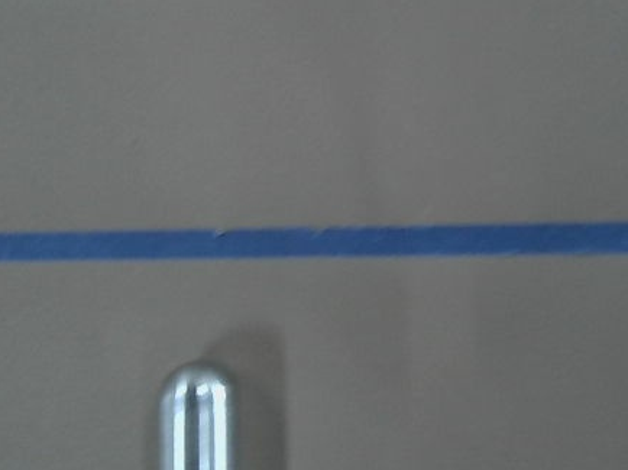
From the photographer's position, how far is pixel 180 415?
0.750ft

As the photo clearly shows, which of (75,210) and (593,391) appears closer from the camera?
(593,391)

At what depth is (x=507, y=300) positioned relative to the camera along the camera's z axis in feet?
0.694

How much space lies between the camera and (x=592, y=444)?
0.208 m

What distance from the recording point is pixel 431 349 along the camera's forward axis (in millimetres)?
215

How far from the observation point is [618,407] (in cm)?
20.6

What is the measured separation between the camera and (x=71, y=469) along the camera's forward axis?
235 mm

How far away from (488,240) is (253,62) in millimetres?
96

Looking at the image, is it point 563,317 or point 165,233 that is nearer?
point 563,317

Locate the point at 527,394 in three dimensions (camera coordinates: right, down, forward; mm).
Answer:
(68, 51, 211)

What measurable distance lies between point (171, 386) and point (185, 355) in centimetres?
1.2

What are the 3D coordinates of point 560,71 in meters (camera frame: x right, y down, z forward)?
(0.078, -0.052, 0.208)

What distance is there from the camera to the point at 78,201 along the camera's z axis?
0.235 meters

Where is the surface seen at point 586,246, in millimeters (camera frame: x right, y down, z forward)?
(86, 4, 207)

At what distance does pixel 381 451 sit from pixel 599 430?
0.070 m

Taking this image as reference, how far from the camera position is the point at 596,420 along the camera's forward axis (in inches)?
8.16

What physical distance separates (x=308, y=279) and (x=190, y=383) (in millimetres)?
53

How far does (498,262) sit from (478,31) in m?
0.074

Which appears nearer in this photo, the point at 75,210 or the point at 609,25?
the point at 609,25

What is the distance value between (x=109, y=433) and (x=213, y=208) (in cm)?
8.4

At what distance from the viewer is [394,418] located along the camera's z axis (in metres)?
0.218
